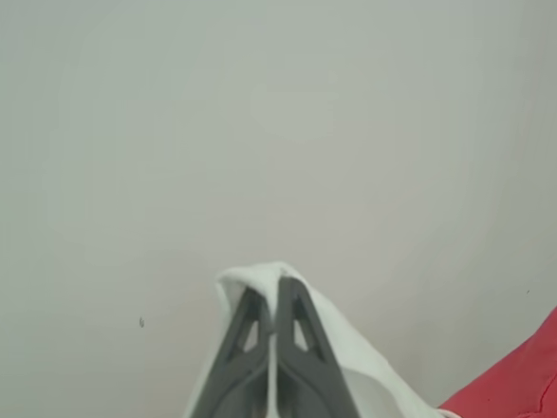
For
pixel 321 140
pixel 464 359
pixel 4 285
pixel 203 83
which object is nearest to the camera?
pixel 4 285

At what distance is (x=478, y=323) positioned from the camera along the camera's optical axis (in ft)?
1.79

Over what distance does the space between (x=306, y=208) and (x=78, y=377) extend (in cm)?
22.2

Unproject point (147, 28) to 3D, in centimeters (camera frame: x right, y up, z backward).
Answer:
(-8.3, 11.3, -31.0)

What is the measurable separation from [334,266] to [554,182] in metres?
0.33

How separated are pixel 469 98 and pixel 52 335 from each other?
0.42 m

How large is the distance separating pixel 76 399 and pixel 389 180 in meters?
0.32

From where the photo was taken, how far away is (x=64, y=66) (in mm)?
288

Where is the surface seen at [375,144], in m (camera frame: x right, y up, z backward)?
(0.087, 0.055, -0.419)

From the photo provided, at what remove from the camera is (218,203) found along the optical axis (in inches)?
13.88

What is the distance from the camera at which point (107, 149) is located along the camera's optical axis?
1.008ft

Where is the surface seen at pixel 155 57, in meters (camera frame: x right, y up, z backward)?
(-0.079, 0.097, -0.315)

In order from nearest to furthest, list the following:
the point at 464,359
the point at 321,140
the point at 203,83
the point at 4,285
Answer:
the point at 4,285, the point at 203,83, the point at 321,140, the point at 464,359

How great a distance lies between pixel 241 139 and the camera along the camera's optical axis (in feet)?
1.16

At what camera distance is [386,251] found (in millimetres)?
450

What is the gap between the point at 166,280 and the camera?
34.0cm

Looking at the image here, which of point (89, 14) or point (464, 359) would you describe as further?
point (464, 359)

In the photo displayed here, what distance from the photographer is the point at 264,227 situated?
0.38 meters

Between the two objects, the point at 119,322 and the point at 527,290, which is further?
the point at 527,290

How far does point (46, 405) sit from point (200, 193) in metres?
0.19

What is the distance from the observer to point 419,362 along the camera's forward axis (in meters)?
0.51

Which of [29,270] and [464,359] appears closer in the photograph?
[29,270]

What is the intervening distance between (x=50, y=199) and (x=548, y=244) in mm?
575
